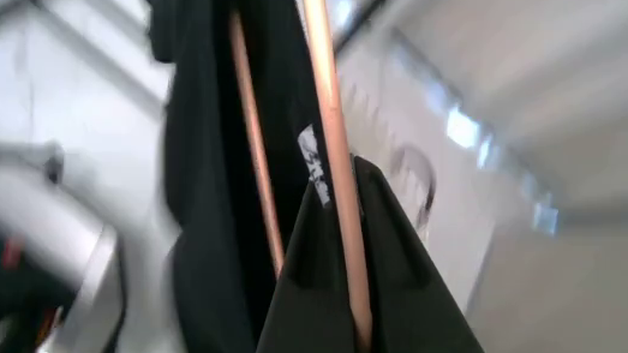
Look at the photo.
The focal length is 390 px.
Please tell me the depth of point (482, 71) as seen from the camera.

Looks like 139 centimetres.

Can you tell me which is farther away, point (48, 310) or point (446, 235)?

My answer is point (446, 235).

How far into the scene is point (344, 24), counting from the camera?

About 143 centimetres.

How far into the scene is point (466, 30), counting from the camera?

Somewhere near 131 centimetres.

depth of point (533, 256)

131 centimetres or so.

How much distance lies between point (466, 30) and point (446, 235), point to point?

Approximately 71 centimetres.

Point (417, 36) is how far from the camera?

145 centimetres.

